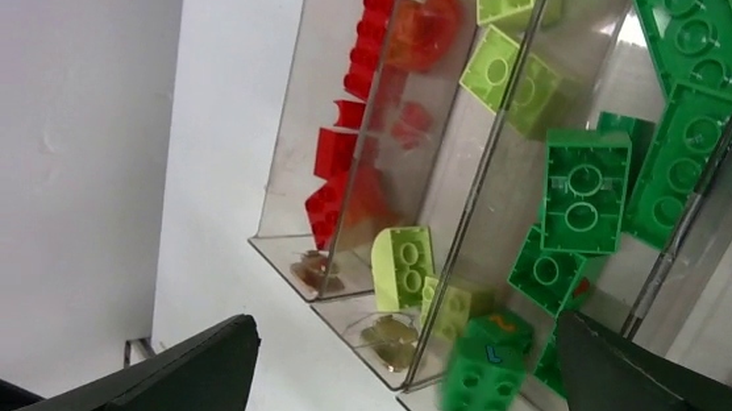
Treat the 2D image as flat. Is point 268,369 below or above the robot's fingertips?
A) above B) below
B
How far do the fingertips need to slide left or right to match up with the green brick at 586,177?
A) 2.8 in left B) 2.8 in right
B
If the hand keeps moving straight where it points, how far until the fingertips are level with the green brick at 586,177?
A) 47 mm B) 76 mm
B
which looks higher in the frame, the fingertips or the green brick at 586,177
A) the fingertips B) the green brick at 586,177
B
